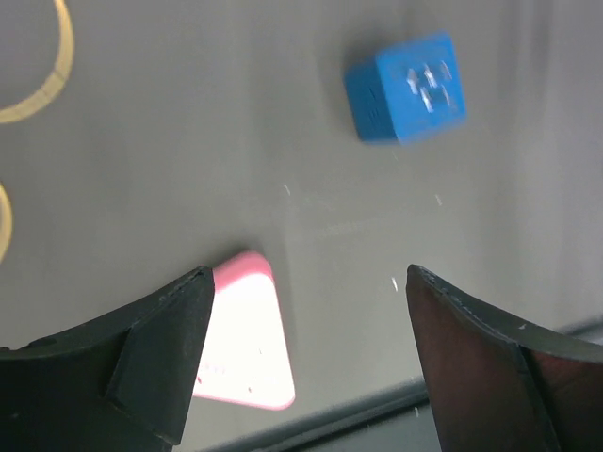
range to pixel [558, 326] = 44.8 cm
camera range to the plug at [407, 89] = 24.5 cm
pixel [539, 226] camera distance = 39.6 cm
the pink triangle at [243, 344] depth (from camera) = 27.4 cm
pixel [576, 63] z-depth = 35.9 cm
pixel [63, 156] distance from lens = 24.3 cm
